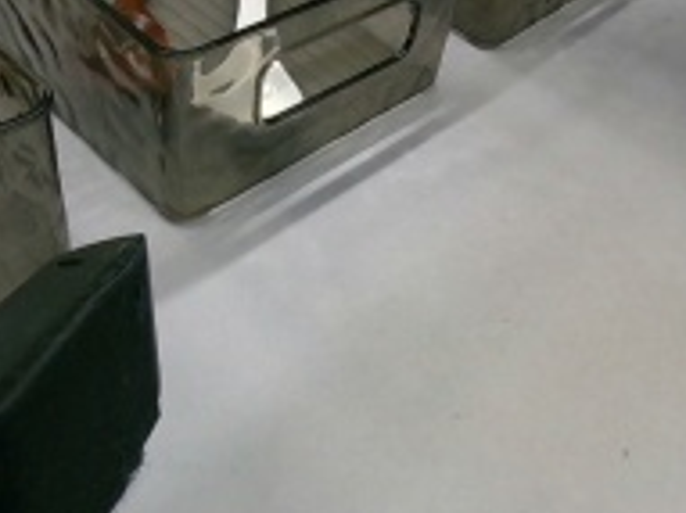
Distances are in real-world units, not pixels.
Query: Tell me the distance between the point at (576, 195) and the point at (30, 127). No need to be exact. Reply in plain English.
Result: It comes to 9 inches.
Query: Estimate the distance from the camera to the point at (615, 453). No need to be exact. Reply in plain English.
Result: I'd estimate 10 inches.
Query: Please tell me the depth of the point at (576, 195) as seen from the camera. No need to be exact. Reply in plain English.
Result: Estimated at 13 inches.
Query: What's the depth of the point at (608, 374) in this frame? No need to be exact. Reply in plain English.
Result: It's roughly 11 inches from the lens.
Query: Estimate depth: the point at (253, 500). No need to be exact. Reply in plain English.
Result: The camera is 9 inches from the point at (253, 500).
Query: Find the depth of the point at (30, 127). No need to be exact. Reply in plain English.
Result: Depth: 8 inches.
